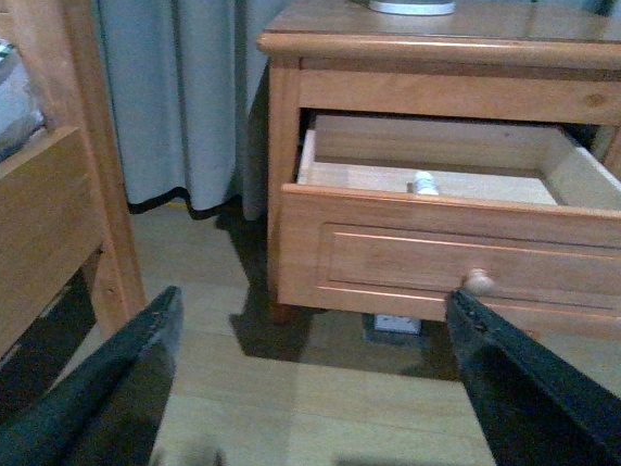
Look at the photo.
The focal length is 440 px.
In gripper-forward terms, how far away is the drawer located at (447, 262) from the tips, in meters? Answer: About 0.246 meters.
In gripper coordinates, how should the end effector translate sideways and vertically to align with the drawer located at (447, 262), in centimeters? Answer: Right: 15.3 centimeters; down: 17.0 centimeters.
